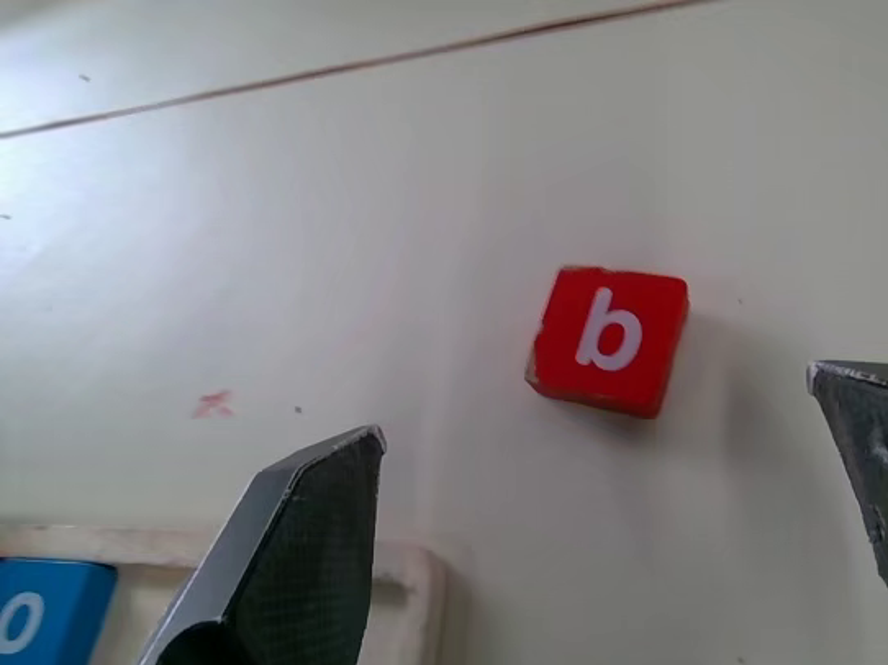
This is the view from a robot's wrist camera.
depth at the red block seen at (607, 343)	134mm.
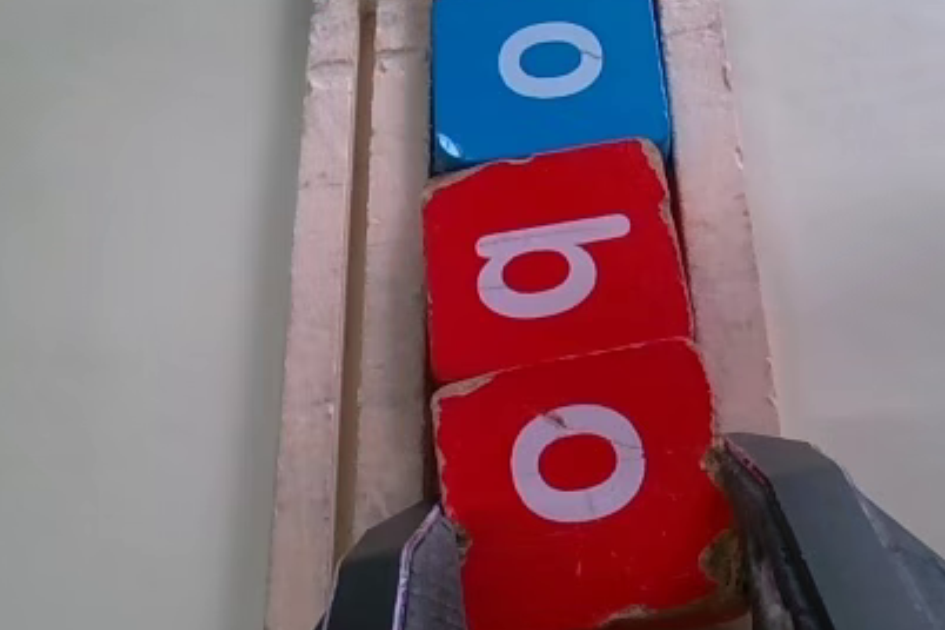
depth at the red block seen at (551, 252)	108mm.
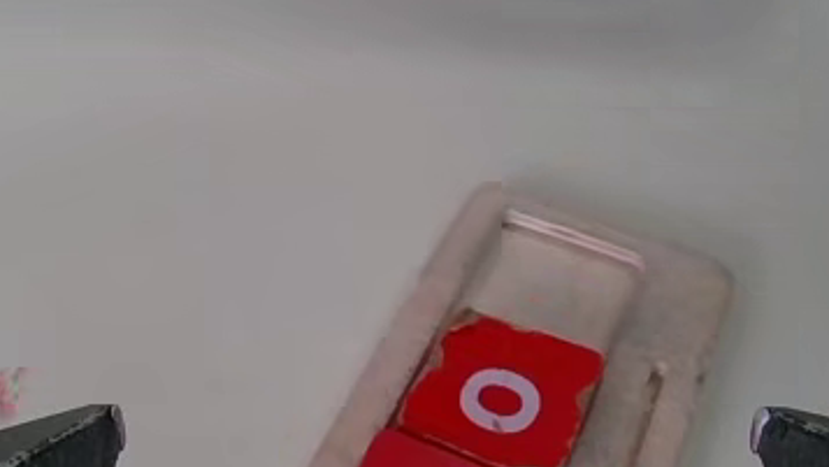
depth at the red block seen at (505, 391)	172mm.
